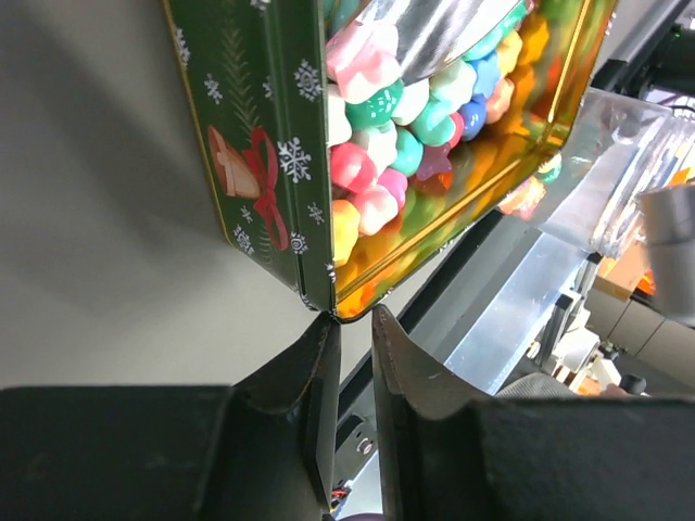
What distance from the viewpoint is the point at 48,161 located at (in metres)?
0.10

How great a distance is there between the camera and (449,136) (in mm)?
164

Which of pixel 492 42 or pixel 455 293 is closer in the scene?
pixel 492 42

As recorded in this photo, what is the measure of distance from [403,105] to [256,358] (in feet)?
0.43

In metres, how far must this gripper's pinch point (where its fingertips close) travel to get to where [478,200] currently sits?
0.08

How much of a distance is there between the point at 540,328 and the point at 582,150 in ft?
2.19

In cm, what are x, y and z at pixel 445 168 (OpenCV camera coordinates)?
(4.1, -4.0, 18.5)

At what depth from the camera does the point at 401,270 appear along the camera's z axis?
0.494 ft

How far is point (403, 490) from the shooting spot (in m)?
0.06

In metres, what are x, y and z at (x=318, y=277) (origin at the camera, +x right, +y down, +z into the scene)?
(-0.009, 0.004, 0.111)

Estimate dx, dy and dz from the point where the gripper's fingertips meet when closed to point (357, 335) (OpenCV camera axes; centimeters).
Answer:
(0.2, 2.8, 11.9)

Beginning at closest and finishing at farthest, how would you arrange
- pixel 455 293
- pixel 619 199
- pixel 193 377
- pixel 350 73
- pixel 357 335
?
pixel 350 73 → pixel 193 377 → pixel 619 199 → pixel 357 335 → pixel 455 293

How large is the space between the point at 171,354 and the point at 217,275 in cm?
3.5

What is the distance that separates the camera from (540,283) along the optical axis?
610 millimetres

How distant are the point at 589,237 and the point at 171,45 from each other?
226mm

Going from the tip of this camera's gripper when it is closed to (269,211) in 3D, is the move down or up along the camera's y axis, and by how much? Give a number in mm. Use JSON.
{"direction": "up", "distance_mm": 32}

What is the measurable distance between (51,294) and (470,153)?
17.2 centimetres

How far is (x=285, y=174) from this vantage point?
97 millimetres

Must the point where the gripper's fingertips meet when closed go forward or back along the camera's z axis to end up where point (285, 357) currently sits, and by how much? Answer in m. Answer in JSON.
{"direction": "back", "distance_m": 0.052}

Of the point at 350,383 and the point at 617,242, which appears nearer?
the point at 617,242

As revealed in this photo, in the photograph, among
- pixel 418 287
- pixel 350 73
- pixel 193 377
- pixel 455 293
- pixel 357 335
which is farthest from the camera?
pixel 455 293

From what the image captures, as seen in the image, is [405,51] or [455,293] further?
[455,293]

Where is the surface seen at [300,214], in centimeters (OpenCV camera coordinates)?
(-1.3, -1.1, 10.1)

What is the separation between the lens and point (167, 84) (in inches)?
4.34

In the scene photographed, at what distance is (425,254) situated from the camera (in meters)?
0.16

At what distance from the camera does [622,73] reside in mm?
419

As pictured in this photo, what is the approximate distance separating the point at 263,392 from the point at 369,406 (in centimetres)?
27.8
